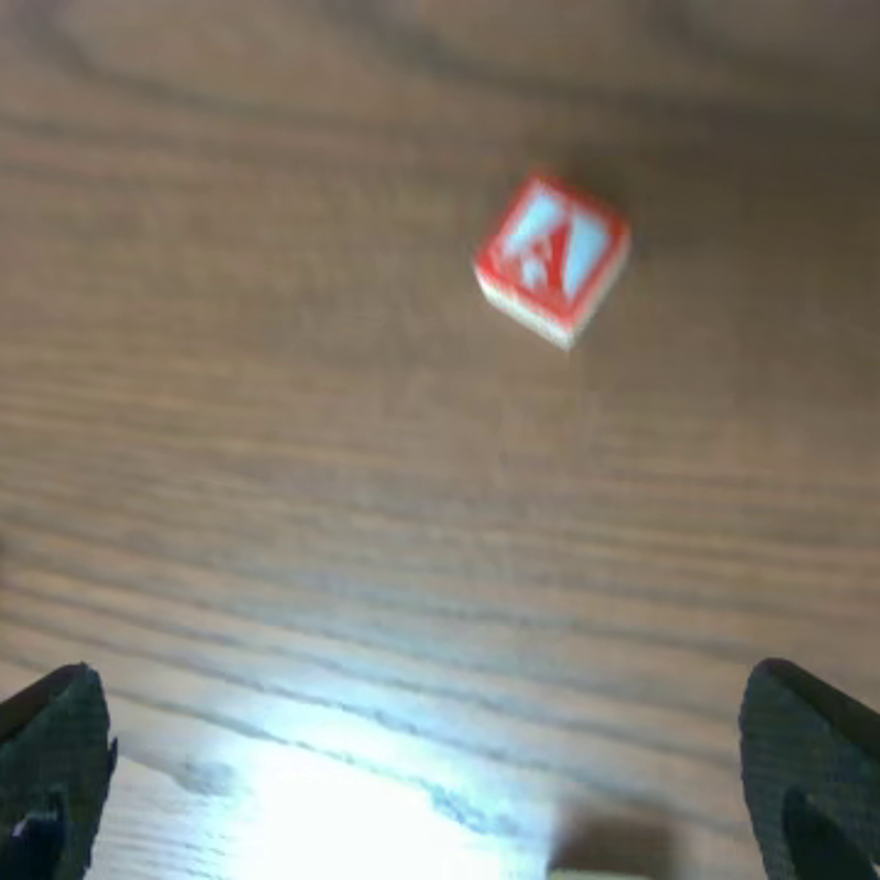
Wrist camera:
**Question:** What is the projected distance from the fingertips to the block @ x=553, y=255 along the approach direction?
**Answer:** 131 millimeters ahead.

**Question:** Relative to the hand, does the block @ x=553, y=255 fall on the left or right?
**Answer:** Should be right.

